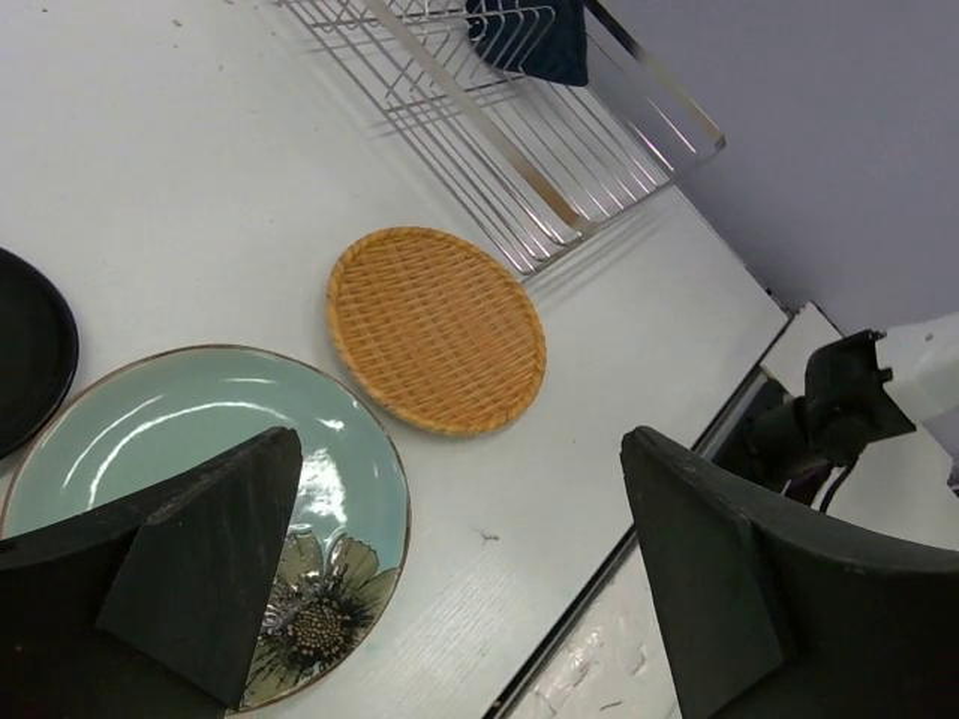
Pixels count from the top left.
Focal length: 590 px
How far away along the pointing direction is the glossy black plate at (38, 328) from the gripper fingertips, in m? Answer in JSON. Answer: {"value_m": 0.135}
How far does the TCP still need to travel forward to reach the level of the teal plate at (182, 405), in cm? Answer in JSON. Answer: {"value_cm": 11.5}
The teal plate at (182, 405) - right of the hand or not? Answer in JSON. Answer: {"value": false}
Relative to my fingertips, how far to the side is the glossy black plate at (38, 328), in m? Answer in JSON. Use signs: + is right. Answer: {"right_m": -0.237}
